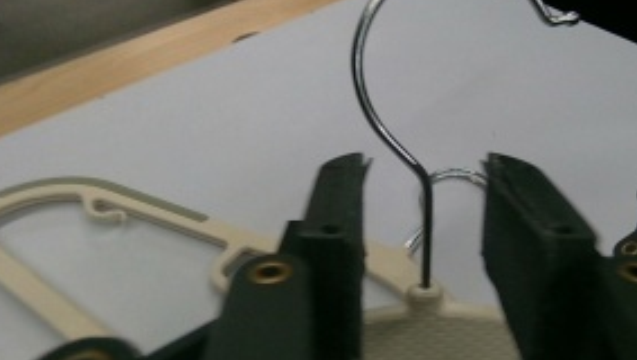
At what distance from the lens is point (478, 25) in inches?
17.31

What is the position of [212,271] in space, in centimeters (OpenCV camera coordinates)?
(-5.4, 4.7, 26.1)

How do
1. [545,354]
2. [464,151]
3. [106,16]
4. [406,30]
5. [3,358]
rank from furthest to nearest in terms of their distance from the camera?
[106,16] > [406,30] > [464,151] > [3,358] > [545,354]

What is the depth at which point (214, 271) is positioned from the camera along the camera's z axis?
0.857 feet

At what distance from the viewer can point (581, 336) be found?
74 millimetres

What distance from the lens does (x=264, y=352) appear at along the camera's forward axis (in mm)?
58

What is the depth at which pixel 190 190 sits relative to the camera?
0.31 metres

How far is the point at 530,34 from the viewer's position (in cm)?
42.8

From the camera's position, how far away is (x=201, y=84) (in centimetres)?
38.2

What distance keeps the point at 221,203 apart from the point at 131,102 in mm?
124

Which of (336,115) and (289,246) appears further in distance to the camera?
(336,115)

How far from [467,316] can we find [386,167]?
20.3cm

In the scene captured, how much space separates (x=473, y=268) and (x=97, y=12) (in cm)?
174.6

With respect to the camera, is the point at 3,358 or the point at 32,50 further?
the point at 32,50

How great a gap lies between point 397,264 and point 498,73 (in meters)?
0.21

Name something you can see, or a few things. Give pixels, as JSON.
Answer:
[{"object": "metal hook", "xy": [361, 34]}]

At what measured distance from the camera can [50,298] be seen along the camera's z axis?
0.25 m

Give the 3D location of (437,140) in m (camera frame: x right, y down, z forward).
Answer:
(0.084, -0.027, 0.333)
